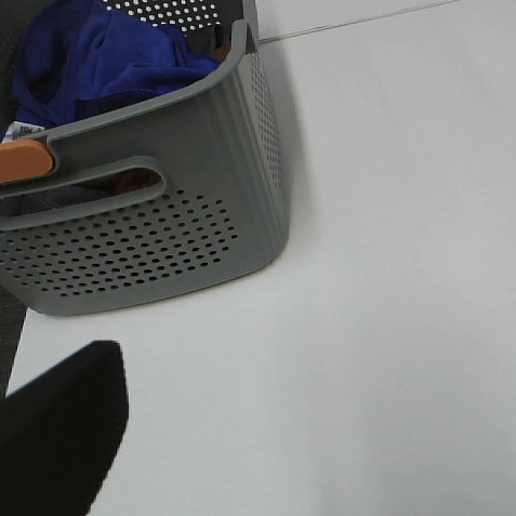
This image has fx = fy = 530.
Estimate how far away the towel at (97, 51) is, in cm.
53.9
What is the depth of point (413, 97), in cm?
57.3
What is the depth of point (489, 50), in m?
0.607
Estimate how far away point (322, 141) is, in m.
0.550
